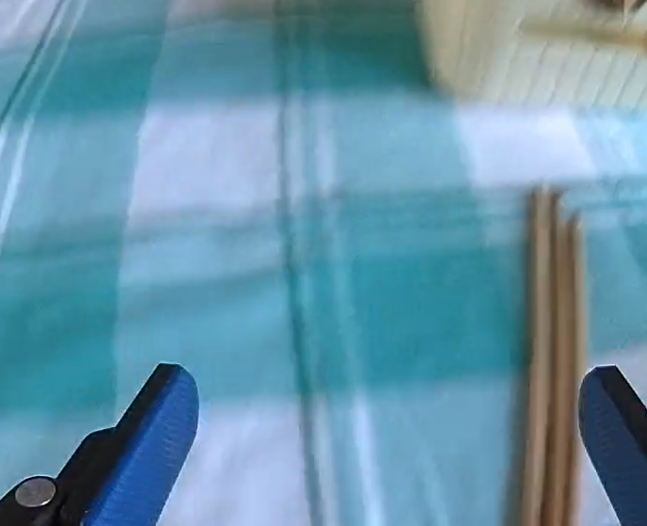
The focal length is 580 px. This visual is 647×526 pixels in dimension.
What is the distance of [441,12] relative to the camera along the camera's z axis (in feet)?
1.009

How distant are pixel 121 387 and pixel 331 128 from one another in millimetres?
175

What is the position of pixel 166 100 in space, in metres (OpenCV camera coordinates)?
(-0.095, -0.095, 0.328)

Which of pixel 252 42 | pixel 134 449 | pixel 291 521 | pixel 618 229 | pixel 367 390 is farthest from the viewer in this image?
pixel 252 42

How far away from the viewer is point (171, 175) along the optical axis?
0.977 ft

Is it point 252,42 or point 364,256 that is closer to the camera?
point 364,256

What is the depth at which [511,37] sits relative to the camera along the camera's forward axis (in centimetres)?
27.8

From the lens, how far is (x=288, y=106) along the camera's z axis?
32.4 centimetres

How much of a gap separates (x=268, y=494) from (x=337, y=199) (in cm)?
14.6

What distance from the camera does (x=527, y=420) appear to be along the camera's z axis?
0.228 meters

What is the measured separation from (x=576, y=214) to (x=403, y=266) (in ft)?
0.328

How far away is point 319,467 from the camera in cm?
22.1

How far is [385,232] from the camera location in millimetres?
279

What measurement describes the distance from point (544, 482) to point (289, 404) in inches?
4.33

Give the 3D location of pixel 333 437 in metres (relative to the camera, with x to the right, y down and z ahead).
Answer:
(0.003, 0.070, 0.228)

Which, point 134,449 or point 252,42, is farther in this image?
point 252,42

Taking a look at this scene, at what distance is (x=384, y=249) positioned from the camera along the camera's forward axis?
274 millimetres

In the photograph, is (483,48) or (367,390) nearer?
(367,390)

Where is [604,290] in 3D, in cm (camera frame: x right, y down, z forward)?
(13.6, 1.5, 26.0)

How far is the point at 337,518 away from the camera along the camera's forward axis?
0.691ft

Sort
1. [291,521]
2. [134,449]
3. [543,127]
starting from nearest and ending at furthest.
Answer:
[134,449], [291,521], [543,127]

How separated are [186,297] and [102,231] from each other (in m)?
0.062

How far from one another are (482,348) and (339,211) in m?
0.096
